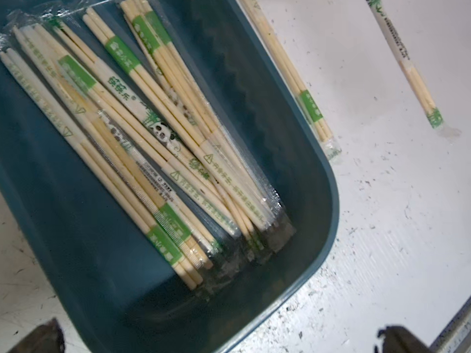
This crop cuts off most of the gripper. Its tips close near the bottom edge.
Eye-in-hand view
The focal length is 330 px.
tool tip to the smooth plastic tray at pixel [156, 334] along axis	7.3 centimetres
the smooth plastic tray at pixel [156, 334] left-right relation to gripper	Left
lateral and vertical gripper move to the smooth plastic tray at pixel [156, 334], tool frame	Left by 4.1 centimetres, then down by 9.6 centimetres
